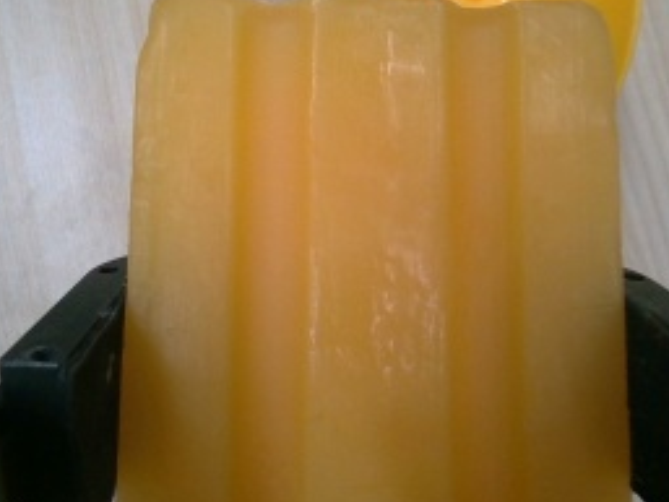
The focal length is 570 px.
From where the picture was taken, the ribbed translucent orange soap bar located at (378,284) is about 74 millimetres away.
The camera sees the point at (9,175) at a depth of 173 millimetres.
The point at (454,448) lies at roughly 75 millimetres from the camera.
Relative to the camera, the point at (170,269) sits at a depth of 74 millimetres.
From the ribbed translucent orange soap bar located at (378,284) to the point at (545,334) it is 23 millimetres.
A string stretched from the point at (178,188) to the point at (9,175) would measure 129 millimetres.
The range from the camera to the point at (482,456) is 75 millimetres.
